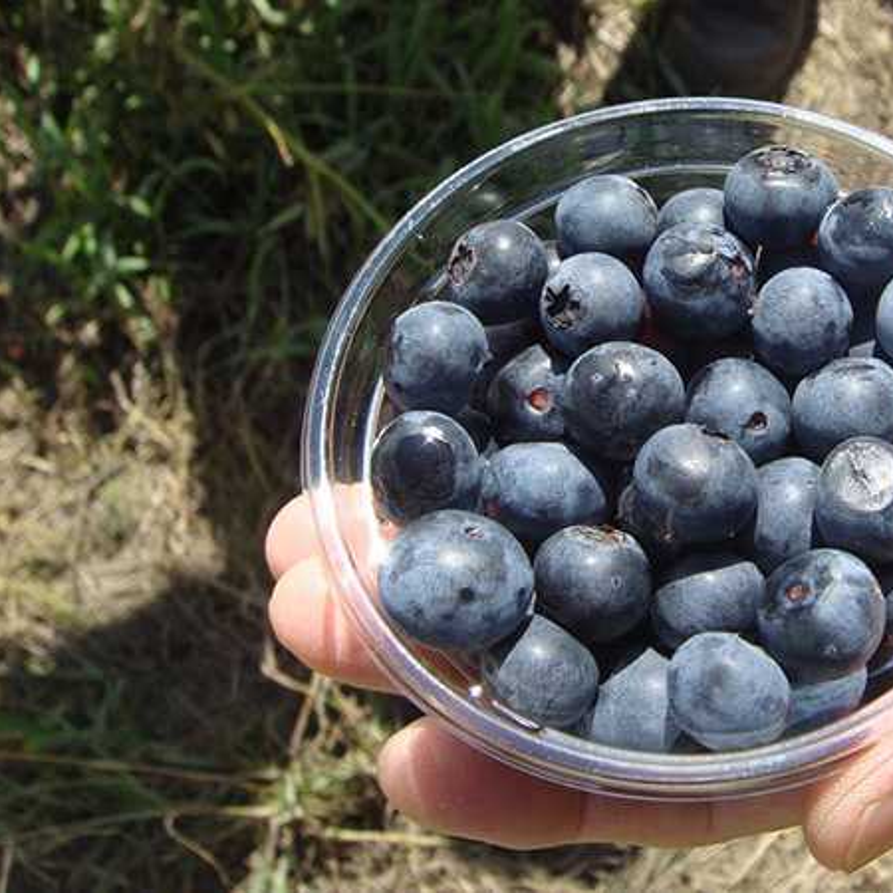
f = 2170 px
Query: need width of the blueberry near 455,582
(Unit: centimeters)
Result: 1.8 centimeters
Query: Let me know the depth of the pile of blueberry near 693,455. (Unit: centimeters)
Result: 26.4 centimeters
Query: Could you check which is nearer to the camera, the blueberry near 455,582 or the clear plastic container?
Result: the blueberry
